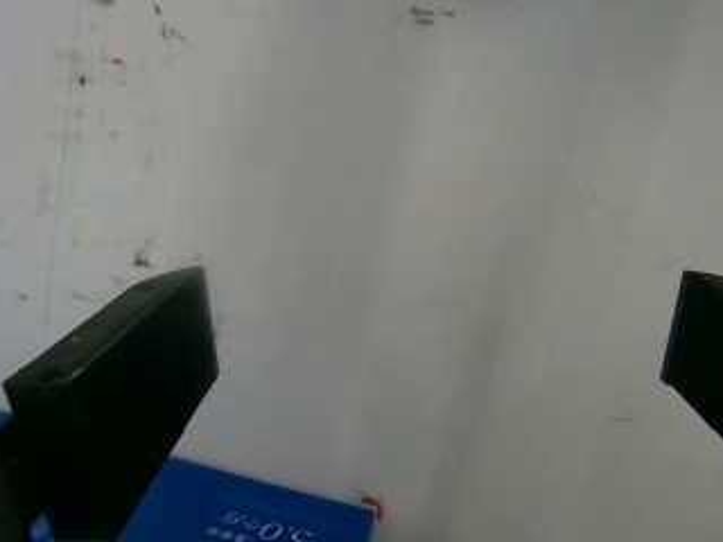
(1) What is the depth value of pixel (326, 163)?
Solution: 18.7cm
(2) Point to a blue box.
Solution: (249, 513)
